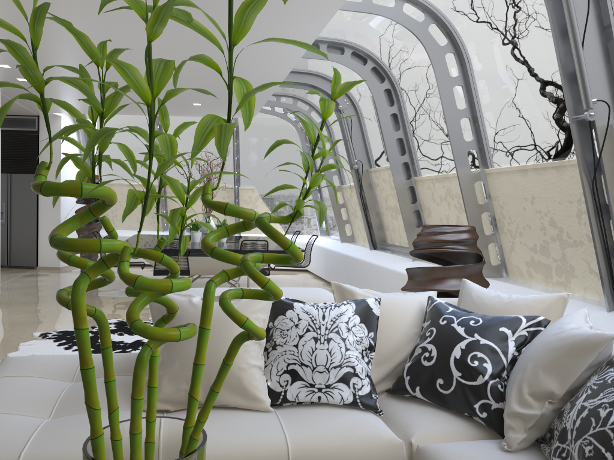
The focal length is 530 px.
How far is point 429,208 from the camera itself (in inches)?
243

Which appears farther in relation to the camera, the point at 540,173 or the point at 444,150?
the point at 444,150

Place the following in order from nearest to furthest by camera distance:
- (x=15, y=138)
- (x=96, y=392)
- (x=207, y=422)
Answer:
1. (x=96, y=392)
2. (x=207, y=422)
3. (x=15, y=138)

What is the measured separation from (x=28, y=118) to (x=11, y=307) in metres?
5.32

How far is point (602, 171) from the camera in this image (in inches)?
130

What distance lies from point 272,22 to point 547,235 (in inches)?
113

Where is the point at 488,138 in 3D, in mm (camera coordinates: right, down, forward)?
(1629, -824, 4760)

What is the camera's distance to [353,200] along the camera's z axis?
29.2 ft

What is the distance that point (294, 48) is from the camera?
17.2 feet

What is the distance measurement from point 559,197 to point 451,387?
92.0 inches

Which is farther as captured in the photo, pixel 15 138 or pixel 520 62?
pixel 15 138

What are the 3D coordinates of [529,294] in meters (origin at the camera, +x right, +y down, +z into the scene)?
(1.75, 0.51, 4.19)

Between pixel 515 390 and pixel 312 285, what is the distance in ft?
23.5

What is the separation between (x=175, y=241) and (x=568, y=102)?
5.99 metres

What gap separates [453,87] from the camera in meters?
4.79

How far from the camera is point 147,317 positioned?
6.21 metres

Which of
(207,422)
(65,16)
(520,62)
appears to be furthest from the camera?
(65,16)

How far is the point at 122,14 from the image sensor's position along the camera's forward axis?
4441 mm

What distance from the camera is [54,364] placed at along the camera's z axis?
275 centimetres

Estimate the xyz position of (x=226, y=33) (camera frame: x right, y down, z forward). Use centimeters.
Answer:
(-73, -179, 484)

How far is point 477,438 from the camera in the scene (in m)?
2.12

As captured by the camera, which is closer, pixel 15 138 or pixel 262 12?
pixel 262 12

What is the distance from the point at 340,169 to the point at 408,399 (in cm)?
716
